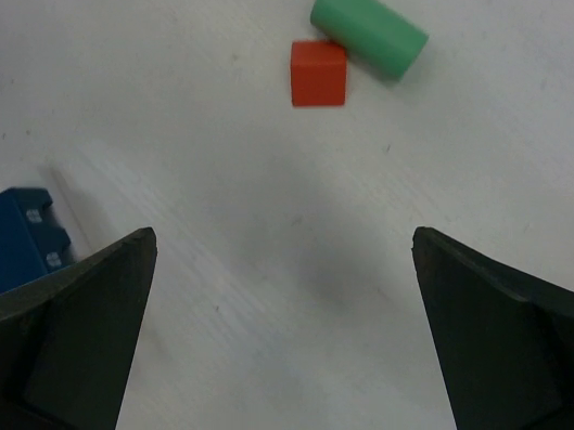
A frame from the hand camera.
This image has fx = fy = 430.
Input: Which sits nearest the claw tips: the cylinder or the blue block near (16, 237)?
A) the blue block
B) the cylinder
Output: B
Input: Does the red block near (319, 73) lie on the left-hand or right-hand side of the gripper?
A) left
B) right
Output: B
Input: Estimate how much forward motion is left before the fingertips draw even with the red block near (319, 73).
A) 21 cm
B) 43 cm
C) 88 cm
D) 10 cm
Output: D
